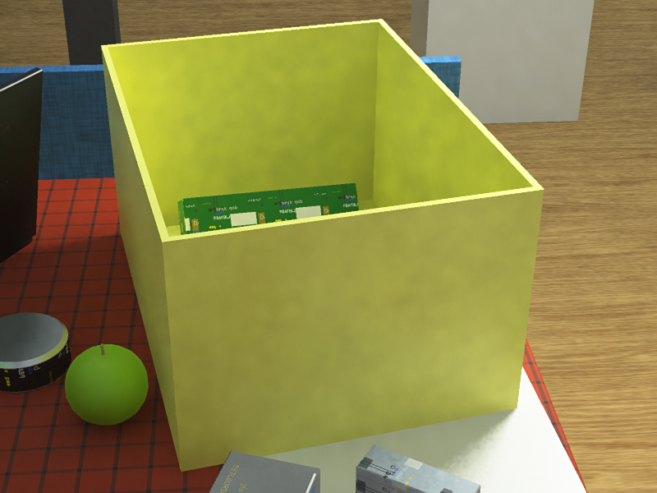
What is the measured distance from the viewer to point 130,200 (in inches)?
40.36

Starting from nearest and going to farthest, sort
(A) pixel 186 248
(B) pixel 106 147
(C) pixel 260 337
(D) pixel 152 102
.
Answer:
1. (A) pixel 186 248
2. (C) pixel 260 337
3. (D) pixel 152 102
4. (B) pixel 106 147

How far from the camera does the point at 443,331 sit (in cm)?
91.3

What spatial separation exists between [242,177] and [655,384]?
4.338 ft

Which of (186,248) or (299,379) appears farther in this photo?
(299,379)

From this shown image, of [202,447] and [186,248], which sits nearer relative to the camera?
[186,248]

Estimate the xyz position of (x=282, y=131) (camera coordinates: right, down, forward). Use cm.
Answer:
(-5.1, -12.7, 122.4)

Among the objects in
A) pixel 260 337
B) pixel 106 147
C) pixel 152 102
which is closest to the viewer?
pixel 260 337

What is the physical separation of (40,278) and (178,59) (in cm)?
27.0

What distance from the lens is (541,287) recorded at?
2.565 metres

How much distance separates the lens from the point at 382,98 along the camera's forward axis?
121.4 cm

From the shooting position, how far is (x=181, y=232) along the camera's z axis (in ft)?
3.384

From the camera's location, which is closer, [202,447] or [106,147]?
[202,447]

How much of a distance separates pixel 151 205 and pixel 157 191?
38.2 centimetres

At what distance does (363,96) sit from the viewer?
123.1cm

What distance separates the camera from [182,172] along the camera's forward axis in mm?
1215

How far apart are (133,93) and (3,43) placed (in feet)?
9.537

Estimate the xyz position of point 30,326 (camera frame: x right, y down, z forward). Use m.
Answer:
(-0.275, 0.074, 1.025)

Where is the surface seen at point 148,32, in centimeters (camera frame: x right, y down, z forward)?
(-64.4, -76.4, 396.0)

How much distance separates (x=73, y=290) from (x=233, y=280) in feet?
1.196

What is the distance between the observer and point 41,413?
38.32 inches

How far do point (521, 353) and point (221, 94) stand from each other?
44.3 centimetres

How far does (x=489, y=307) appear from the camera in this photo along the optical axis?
91.4 centimetres
